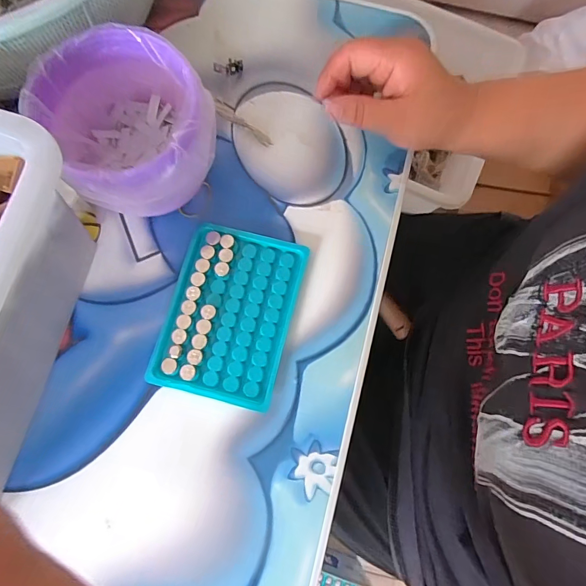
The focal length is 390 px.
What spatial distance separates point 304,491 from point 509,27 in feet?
4.192

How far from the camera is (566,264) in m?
0.207

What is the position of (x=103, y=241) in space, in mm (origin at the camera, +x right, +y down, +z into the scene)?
(-157, -42, 322)

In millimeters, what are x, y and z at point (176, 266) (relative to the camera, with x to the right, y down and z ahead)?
(-95, -21, 316)

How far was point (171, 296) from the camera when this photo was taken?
309 millimetres

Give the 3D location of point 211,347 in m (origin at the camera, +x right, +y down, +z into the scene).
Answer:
(-0.062, 0.041, 0.297)

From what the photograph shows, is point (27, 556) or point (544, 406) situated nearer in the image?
point (27, 556)

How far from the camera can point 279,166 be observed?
34.0 cm

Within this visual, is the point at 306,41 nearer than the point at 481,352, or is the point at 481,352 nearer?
the point at 481,352

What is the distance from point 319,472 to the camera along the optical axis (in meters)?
0.280

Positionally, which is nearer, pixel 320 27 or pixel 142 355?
pixel 142 355

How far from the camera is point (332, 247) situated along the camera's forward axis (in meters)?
0.323

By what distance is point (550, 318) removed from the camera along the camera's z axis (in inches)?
8.01

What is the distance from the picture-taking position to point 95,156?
30.0cm

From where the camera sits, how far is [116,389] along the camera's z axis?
29.4 cm

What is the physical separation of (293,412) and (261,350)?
5.2cm

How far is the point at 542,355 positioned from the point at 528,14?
1.202m

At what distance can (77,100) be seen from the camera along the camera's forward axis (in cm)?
28.3

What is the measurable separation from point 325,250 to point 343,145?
99mm

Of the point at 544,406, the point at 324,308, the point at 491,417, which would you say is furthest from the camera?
the point at 324,308

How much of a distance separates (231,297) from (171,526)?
0.555 ft

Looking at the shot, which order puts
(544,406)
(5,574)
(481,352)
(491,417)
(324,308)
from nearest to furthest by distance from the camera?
1. (5,574)
2. (544,406)
3. (491,417)
4. (481,352)
5. (324,308)

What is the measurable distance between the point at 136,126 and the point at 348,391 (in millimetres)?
273
